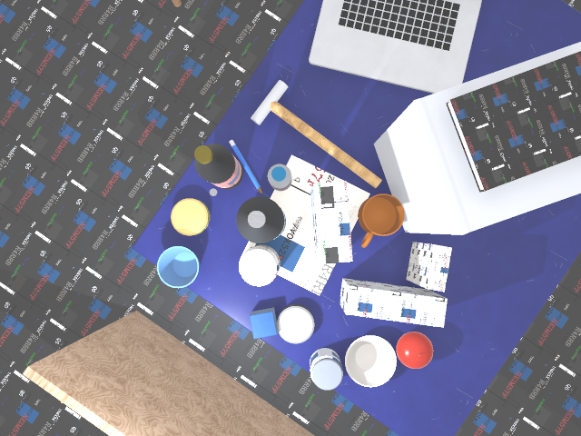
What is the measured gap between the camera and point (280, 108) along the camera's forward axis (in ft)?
3.731

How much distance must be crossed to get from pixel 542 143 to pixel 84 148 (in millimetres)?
1525

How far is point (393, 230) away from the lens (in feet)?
3.607

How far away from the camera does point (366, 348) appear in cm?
114.5

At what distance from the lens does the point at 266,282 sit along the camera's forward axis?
104.4cm

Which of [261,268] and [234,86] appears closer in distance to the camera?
[261,268]

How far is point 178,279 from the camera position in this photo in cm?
113.1

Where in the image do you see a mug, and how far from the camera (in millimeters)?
[380,216], 1150 millimeters

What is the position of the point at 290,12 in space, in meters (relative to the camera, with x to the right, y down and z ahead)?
(-0.002, -0.735, 1.776)

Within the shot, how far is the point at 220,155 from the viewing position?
93.4 cm

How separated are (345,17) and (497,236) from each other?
0.617m

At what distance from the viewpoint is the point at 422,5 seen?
3.774 ft

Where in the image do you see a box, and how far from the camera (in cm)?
[428, 265], 98.2 cm

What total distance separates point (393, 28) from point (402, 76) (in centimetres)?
11.4

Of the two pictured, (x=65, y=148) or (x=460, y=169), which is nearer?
(x=460, y=169)

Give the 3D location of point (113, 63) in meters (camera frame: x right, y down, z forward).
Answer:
(-0.636, -0.554, 1.780)

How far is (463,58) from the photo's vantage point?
1.148m

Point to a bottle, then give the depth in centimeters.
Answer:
[280, 177], 102.1 centimeters

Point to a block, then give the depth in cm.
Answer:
(263,322), 110.0 cm

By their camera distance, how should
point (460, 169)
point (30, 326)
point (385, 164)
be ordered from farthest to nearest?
point (30, 326) > point (385, 164) > point (460, 169)

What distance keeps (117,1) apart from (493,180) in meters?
1.571
